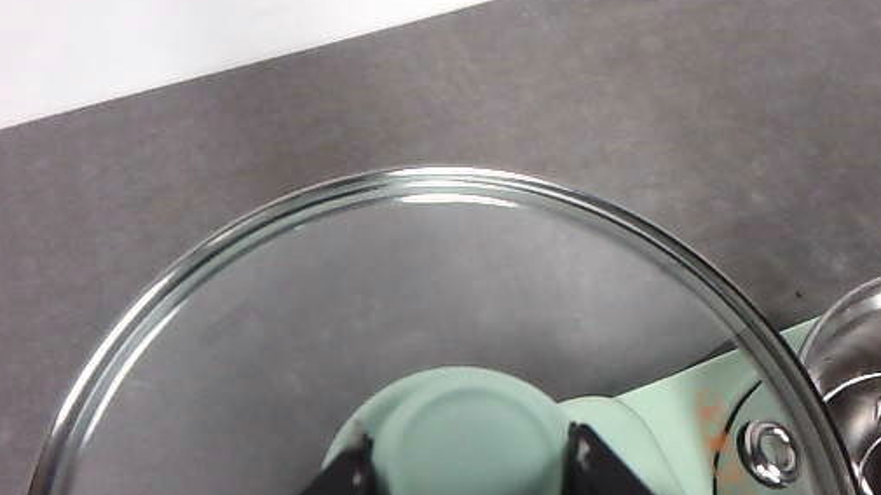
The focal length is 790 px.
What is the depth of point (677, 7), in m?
0.58
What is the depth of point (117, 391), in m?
0.16
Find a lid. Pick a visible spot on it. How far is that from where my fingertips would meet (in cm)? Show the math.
Where the fingertips would meet: pixel (478, 457), depth ≈ 12.3 cm
Lid: pixel (189, 440), depth ≈ 16.5 cm
Forward = object depth − fingertip depth = 16.5 − 12.3 = 4.2 cm
Right of the fingertips ≈ -6.0 cm
Down from the fingertips ≈ 0.6 cm
Straight-line distance = √(forward² + right² + down²) = √(4.2² + (-6.0)² + 0.6²) = 7.3 cm
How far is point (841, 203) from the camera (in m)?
0.50
